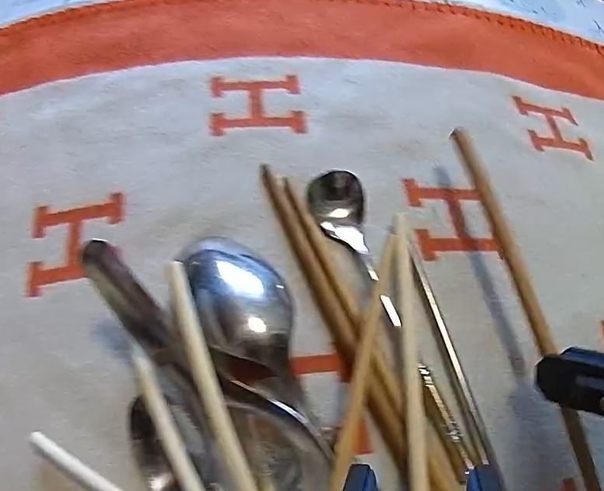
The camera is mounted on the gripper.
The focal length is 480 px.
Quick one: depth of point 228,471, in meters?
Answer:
The camera sees point 228,471 at a depth of 0.142 meters.
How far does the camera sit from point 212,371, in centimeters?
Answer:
The camera sees point 212,371 at a depth of 16.4 centimeters.
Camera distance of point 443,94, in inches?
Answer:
Along the camera's viewing axis, point 443,94 is 10.1 inches out.
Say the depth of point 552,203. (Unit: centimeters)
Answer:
The z-distance from the camera to point 552,203 is 23.1 centimeters.
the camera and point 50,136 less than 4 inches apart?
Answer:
no
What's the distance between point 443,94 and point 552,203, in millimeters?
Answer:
The vector from point 443,94 to point 552,203 has a length of 87 millimeters.
